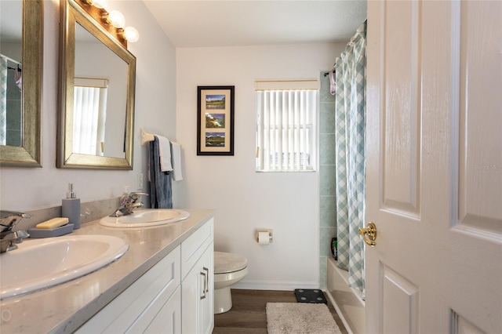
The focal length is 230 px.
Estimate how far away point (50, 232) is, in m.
0.80
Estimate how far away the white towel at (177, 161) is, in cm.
194.8
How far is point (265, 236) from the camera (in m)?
2.20
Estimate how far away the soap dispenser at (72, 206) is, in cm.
93.9
